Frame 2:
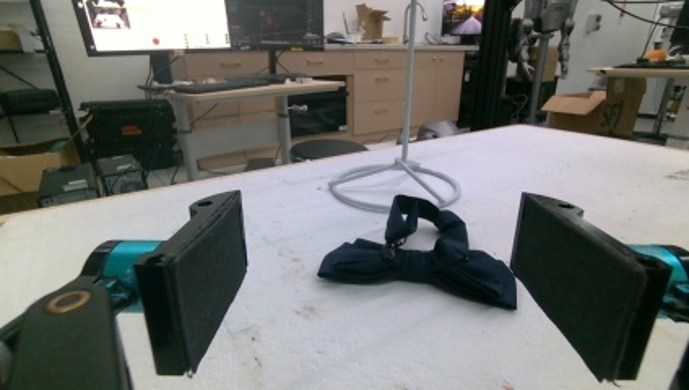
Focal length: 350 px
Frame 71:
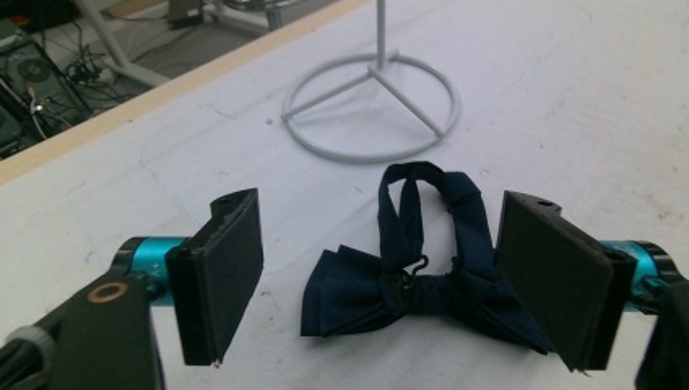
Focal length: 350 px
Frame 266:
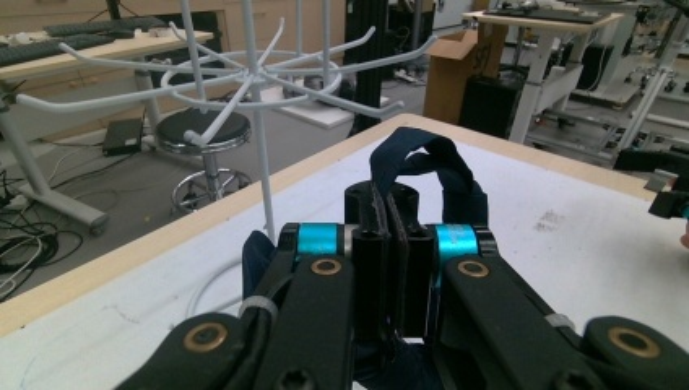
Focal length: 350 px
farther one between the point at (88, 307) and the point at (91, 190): The point at (91, 190)
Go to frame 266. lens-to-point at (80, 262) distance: 1.24 metres
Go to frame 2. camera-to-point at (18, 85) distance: 2.27 metres
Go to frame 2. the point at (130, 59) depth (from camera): 2.53 metres
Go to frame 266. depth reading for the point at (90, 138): 2.06 metres
